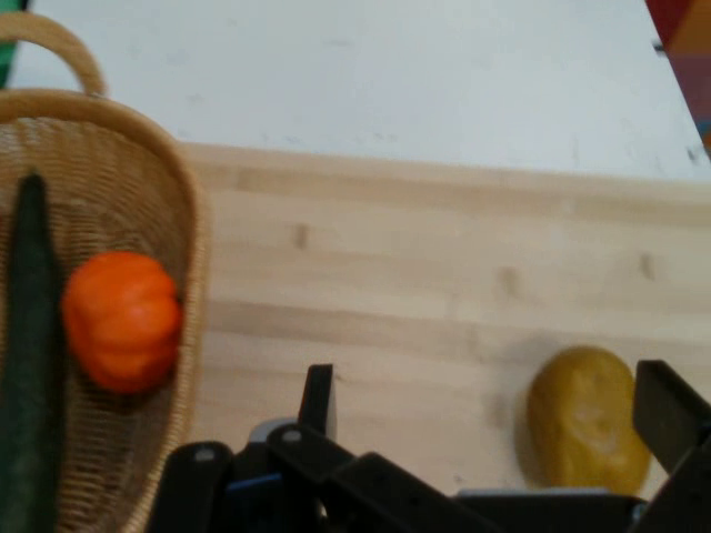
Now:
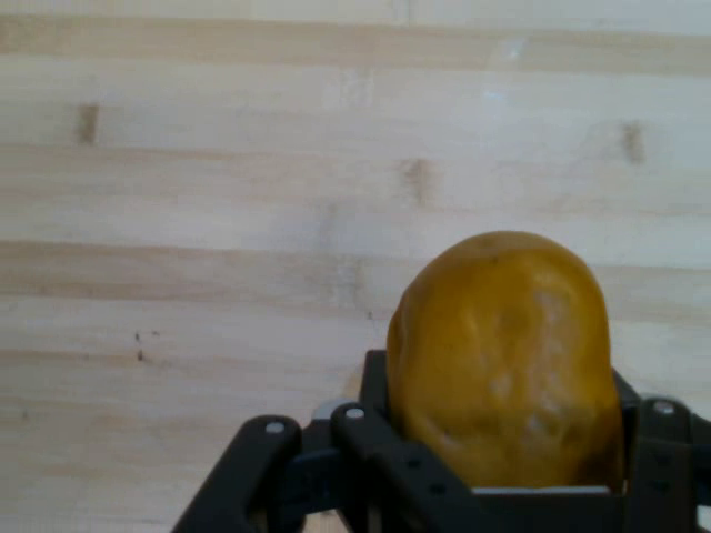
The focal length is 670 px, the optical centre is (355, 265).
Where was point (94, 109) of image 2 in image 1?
[305, 228]
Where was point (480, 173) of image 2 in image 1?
[549, 278]
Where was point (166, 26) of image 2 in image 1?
[348, 180]
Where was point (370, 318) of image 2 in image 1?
[481, 362]
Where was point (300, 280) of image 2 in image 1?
[436, 337]
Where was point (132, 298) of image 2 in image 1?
[332, 341]
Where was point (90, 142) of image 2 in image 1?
[302, 247]
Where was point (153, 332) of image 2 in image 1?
[344, 363]
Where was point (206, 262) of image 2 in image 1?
[376, 323]
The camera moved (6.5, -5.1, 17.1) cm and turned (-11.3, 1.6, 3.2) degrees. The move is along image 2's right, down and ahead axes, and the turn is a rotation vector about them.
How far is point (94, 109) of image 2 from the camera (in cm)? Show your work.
Same point in image 1: (305, 228)
Lens distortion: small
Corrected for the turn = (305, 228) rotated by (11.3, -1.6, -3.2) degrees = (278, 96)
Shift in x = 278 - 94 = 184 px
Pixels from centre = 278 - 355 = -77 px
Depth = (focal length · move right - pixels from centre · move ahead) / shift = (670 · 6.5 - (-77) · 17.1) / 184 = (4355 - (-1316.7)) / 184 = 5671.7 / 184 = 30.8 cm
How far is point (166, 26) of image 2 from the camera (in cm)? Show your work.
Same point in image 1: (348, 180)
Lens distortion: small
Corrected for the turn = (348, 180) rotated by (11.3, -1.6, -3.2) degrees = (320, 41)
Shift in x = 320 - 166 = 154 px
Pixels from centre = 320 - 355 = -35 px
Depth = (focal length · move right - pixels from centre · move ahead) / shift = (670 · 6.5 - (-35) · 17.1) / 154 = (4355 - (-598.5)) / 154 = 4953.5 / 154 = 32.2 cm
